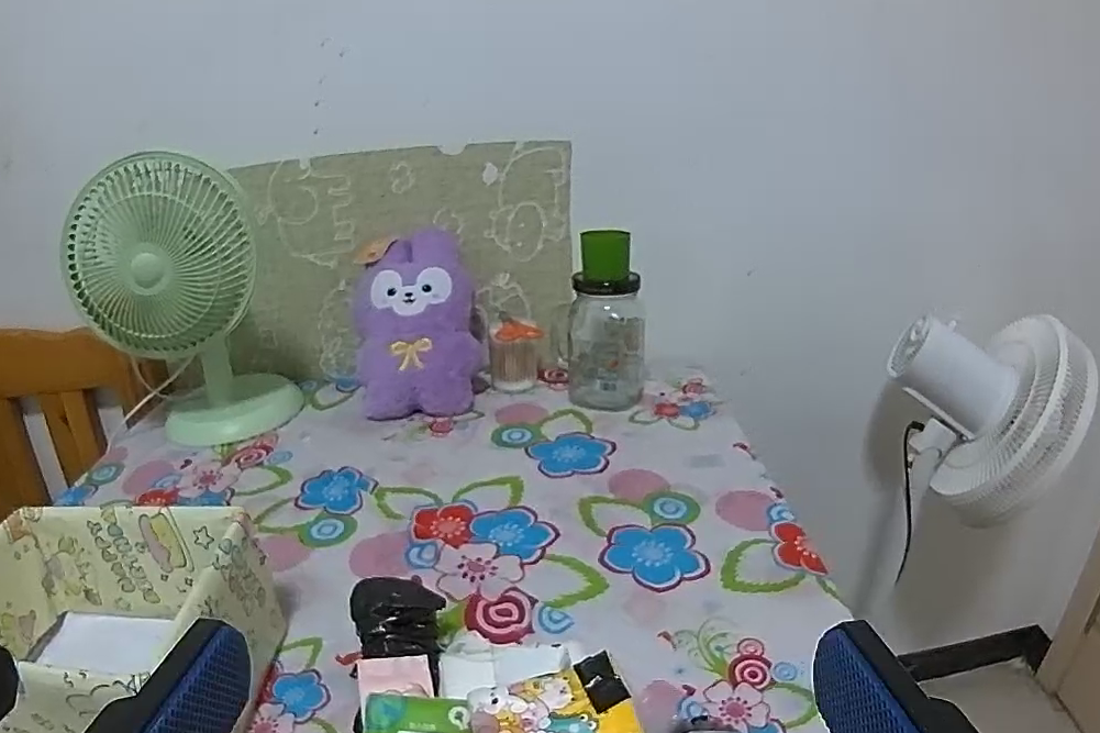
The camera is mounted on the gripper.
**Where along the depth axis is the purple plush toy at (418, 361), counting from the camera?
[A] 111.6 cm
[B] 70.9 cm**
B

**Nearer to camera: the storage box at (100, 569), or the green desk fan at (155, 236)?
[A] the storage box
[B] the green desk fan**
A

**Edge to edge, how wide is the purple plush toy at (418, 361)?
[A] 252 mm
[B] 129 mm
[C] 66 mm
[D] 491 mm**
B

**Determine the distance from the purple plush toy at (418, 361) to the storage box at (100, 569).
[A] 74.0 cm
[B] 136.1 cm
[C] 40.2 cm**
C

